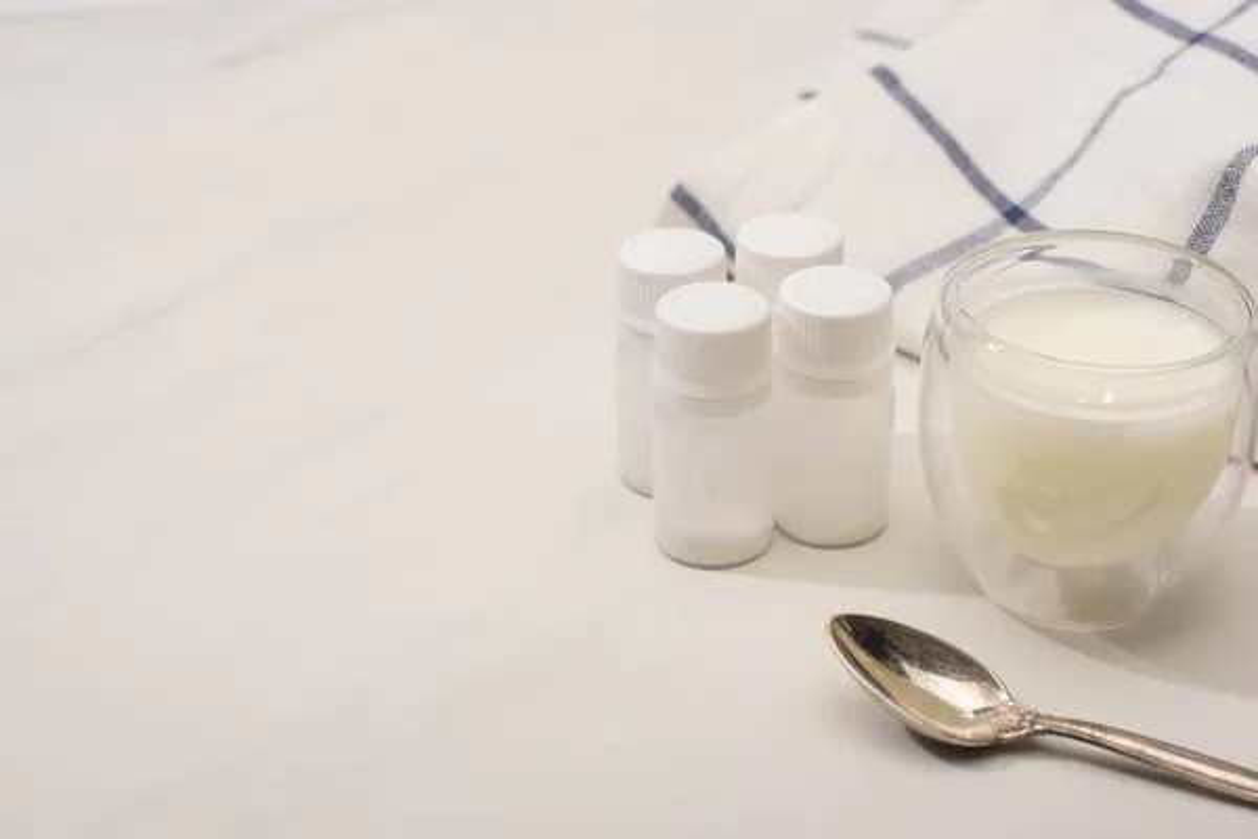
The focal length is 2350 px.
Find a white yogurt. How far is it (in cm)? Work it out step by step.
Pixel: (1091, 422)
Edges: (957, 441), (1238, 401)
Span in pixels = √((1238 − 957)² + (441 − 401)²) = 284 px
Physical span ≈ 6.6 cm
Distance from the camera = focal length × physical span / span in pixels = 2350 × 6.6 / 284 = 54.6 cm
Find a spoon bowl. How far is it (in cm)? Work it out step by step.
Pixel: (927, 682)
Edges: (831, 626), (1022, 735)
Span in pixels = √((1022 − 831)² + (735 − 626)²) = 220 px
Physical span ≈ 5.0 cm
Distance from the camera = focal length × physical span / span in pixels = 2350 × 5.0 / 220 = 53.4 cm
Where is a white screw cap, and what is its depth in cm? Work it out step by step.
Pixel: (713, 340)
Edges: (657, 340), (770, 340)
Span in pixels = 770 − 657 = 113 px
Physical span ≈ 2.7 cm
Distance from the camera = focal length × physical span / span in pixels = 2350 × 2.7 / 113 = 56.2 cm
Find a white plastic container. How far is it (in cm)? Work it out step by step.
Pixel: (713, 424)
Edges: (713, 284), (713, 567)
Span in pixels = 567 − 284 = 283 px
Physical span ≈ 6.9 cm
Distance from the camera = focal length × physical span / span in pixels = 2350 × 6.9 / 283 = 57.3 cm
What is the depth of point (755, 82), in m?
0.852
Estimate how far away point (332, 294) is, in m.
0.721
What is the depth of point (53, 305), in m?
0.717
